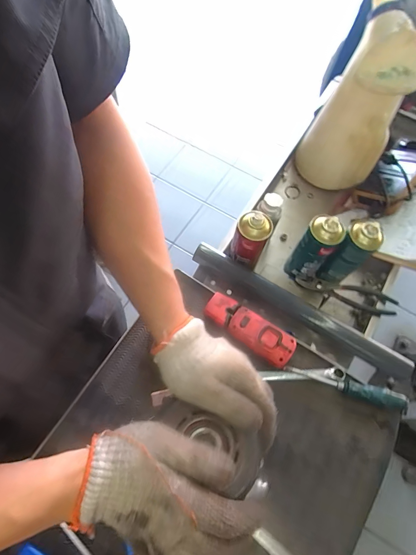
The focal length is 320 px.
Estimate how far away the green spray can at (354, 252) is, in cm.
62.1
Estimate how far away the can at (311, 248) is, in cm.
63.1
